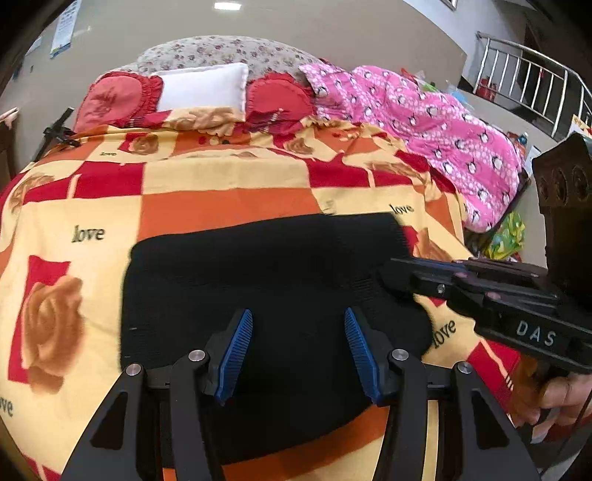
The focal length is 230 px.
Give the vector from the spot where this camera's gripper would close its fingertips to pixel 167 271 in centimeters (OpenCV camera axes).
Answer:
(-8.9, -2.3, 1.1)

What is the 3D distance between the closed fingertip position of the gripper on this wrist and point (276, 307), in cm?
1.5

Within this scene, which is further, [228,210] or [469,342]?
[228,210]

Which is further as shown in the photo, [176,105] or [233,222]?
[176,105]

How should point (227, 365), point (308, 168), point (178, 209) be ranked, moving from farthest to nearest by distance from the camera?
point (308, 168) > point (178, 209) > point (227, 365)

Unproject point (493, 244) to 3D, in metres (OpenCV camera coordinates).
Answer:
(1.303, -0.064, 1.125)

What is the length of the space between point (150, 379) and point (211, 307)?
0.238 ft

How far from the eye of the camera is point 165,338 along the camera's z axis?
11.7cm

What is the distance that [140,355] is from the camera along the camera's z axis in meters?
0.107

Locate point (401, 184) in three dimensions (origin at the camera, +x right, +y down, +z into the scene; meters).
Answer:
(0.227, -0.151, 0.453)

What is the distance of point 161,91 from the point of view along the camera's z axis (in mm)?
578

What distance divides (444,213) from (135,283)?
68.8cm

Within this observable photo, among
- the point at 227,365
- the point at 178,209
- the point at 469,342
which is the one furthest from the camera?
the point at 178,209

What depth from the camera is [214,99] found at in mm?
655

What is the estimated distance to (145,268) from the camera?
0.463 feet

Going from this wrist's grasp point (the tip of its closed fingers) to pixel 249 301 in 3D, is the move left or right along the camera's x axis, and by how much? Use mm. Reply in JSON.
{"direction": "left", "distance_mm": 29}

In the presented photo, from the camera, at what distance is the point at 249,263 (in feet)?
0.488

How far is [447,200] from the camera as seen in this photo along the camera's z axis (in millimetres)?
583

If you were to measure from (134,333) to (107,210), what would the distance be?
215 millimetres

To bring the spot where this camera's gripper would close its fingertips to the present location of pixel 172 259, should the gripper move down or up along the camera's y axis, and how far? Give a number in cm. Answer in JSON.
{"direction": "up", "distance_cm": 3.1}

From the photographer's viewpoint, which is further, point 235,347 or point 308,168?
point 308,168

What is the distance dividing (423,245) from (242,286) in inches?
12.29

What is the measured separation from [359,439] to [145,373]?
15.8 centimetres

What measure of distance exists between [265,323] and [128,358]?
0.094 metres

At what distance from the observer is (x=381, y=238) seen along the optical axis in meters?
0.170

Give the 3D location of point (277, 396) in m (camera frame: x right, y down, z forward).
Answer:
(-0.011, 0.077, 0.108)

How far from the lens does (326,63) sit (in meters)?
0.882
